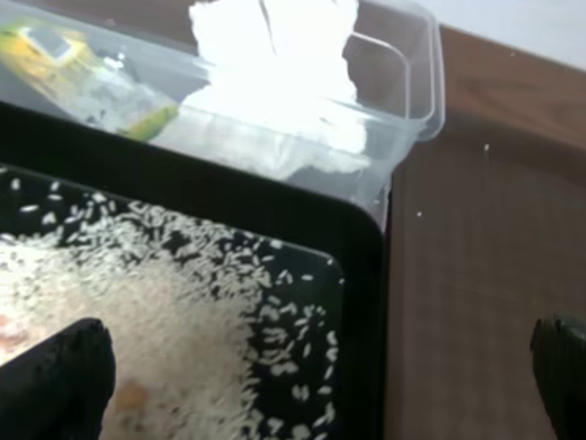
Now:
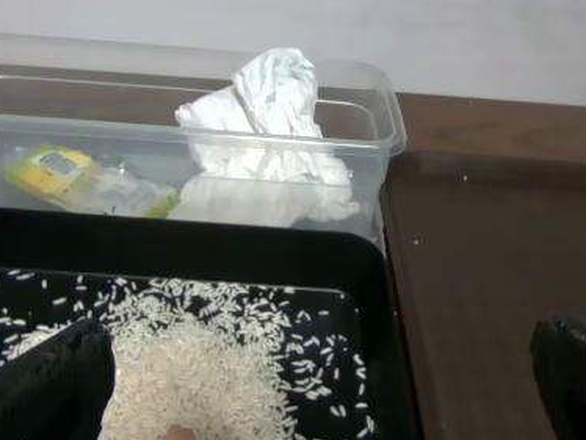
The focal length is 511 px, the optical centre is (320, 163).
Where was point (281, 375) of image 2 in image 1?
[250, 341]
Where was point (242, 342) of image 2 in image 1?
[215, 295]
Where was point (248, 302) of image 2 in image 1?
[230, 250]
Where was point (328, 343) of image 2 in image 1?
[304, 314]
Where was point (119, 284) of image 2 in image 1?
[97, 200]
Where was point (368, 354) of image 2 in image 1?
[345, 334]
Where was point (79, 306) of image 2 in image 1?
[49, 218]
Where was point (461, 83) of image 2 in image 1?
[509, 31]
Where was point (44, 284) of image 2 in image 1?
[16, 184]
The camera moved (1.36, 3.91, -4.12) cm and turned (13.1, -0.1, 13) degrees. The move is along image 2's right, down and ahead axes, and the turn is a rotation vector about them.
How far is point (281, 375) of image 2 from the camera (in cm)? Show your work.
Same point in image 1: (250, 341)
Lens distortion: small
Corrected for the turn = (250, 341) rotated by (-13.1, 0.1, -13) degrees = (304, 498)
Shift in y = 498 - 375 = 123 px
Pixels from centre = 498 - 163 = 335 px
Depth = (focal length × move down - pixels from centre × move ahead) / shift = (511 × 3.91 - 335 × (-4.12)) / 123 = (1998.01 - (-1380.2)) / 123 = 3378.21 / 123 = 27.5 cm
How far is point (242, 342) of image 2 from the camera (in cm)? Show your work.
Same point in image 1: (215, 295)
Lens distortion: small
Corrected for the turn = (215, 295) rotated by (-13.1, 0.1, -13) degrees = (255, 452)
Shift in y = 452 - 342 = 110 px
Pixels from centre = 452 - 163 = 289 px
Depth = (focal length × move down - pixels from centre × move ahead) / shift = (511 × 3.91 - 289 × (-4.12)) / 110 = (1998.01 - (-1190.68)) / 110 = 3188.69 / 110 = 29.0 cm
